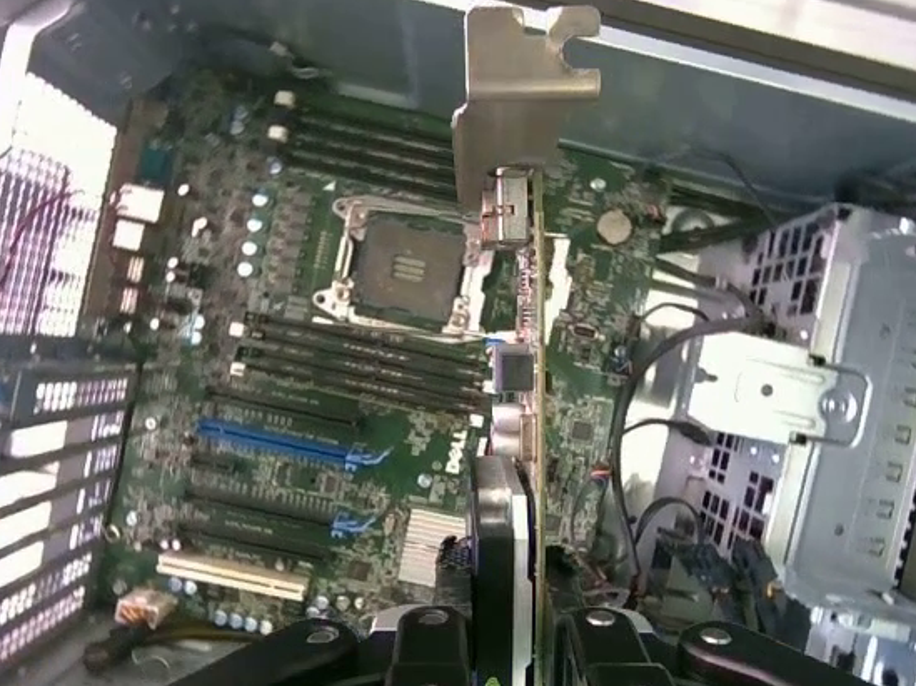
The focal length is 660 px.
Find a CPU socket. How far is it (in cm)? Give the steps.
Location: (414, 262)
Opposite edges: (337, 256), (482, 280)
Span in pixels = √((482 - 337)² + (280 - 256)²) = 147 px
Actual span ≈ 8.6 cm
Depth = focal length · actual span / span in pixels = 660 · 8.6 / 147 = 38.6 cm
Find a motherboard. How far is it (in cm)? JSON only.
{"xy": [317, 311], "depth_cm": 38.9}
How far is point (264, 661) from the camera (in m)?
0.090
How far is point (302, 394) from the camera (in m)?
0.389
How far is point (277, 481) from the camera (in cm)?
39.1
